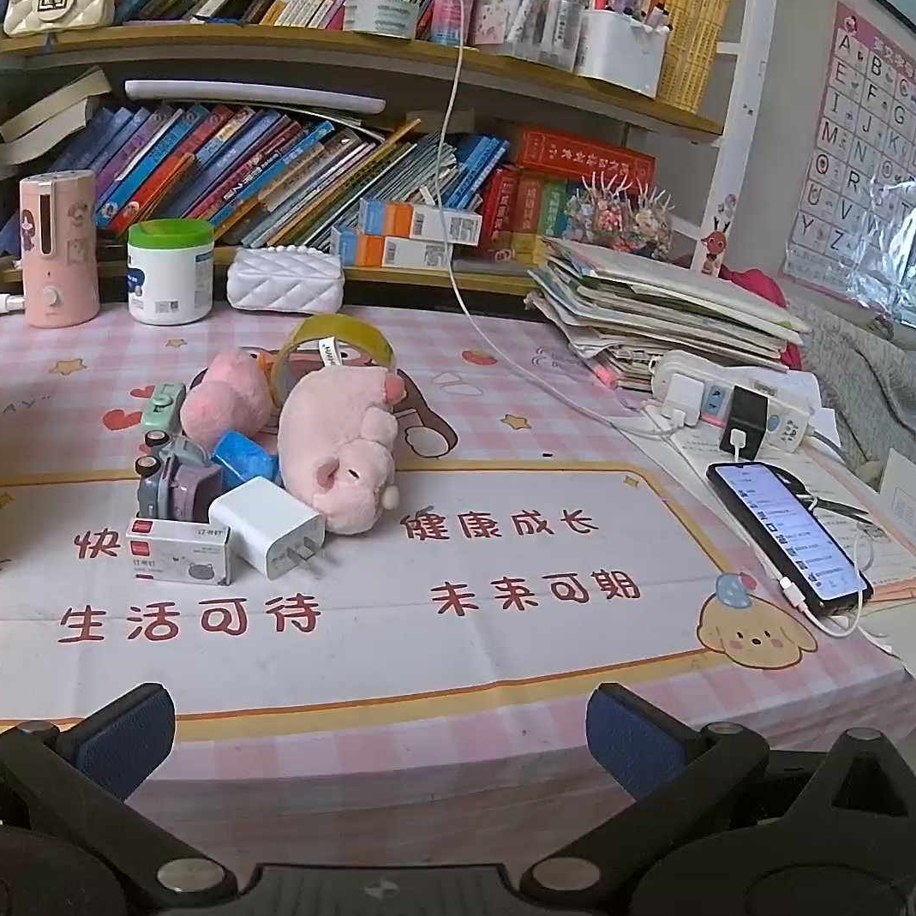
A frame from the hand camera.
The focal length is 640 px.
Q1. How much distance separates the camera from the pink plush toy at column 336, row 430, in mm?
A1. 359

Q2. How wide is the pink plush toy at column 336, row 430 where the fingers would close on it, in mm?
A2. 67

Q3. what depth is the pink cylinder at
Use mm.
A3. 503

